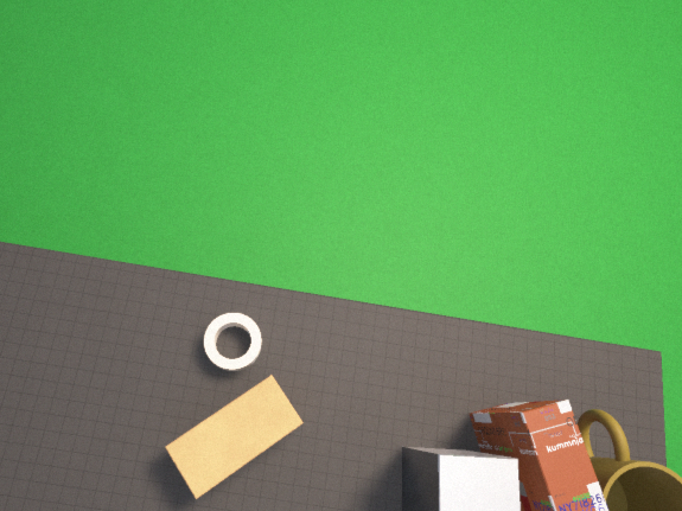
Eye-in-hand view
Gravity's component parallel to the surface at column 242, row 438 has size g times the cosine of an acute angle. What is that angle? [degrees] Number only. 90
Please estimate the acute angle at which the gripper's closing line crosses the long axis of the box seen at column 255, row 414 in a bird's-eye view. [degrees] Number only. 34
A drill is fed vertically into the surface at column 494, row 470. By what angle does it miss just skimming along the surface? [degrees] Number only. 90
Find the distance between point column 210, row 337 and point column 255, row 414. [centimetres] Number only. 8
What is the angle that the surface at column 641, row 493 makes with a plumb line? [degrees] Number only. 2
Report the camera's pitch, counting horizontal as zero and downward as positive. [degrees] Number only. 69
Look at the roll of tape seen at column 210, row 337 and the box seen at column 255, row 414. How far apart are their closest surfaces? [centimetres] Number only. 2
